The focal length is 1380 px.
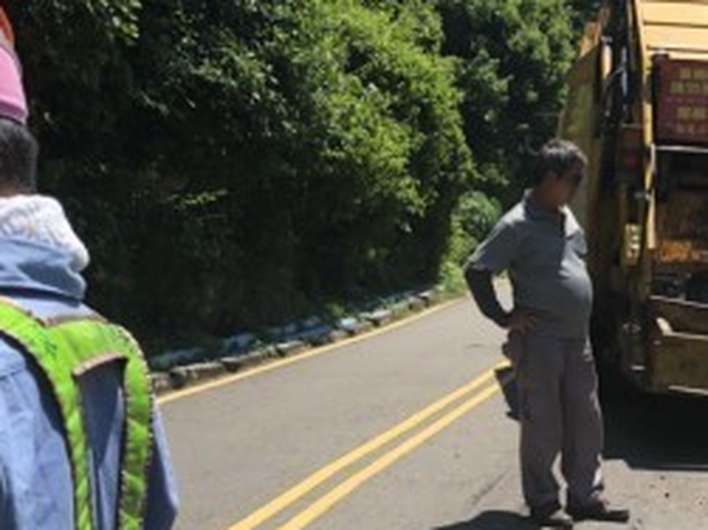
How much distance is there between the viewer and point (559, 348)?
786 centimetres

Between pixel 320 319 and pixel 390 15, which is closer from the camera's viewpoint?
pixel 320 319

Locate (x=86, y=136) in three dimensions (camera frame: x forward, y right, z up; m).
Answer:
(14.12, -2.70, 1.28)

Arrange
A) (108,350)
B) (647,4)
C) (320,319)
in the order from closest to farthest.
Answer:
(108,350), (647,4), (320,319)

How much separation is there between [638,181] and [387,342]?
9676 mm

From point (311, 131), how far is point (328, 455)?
8369 mm

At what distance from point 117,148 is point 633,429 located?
269 inches

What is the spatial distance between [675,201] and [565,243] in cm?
296

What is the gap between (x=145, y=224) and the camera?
587 inches

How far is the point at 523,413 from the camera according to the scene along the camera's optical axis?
25.6 ft

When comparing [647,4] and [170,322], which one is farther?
[170,322]

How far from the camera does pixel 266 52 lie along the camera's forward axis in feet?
52.9

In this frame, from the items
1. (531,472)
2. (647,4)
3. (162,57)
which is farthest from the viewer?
(162,57)

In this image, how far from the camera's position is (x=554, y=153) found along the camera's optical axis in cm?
761

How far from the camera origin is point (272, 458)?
958 centimetres

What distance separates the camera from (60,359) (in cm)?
137

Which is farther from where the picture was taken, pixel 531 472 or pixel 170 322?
pixel 170 322

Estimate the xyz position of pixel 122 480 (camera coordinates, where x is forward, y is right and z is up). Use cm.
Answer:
(150, -25, -24)

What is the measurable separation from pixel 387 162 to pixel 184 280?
22.0 feet

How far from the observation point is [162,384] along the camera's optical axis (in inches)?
524

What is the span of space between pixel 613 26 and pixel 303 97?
5.94 meters

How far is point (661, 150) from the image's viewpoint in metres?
10.2

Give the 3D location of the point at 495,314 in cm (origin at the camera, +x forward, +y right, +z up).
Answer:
(783, 80, -28)
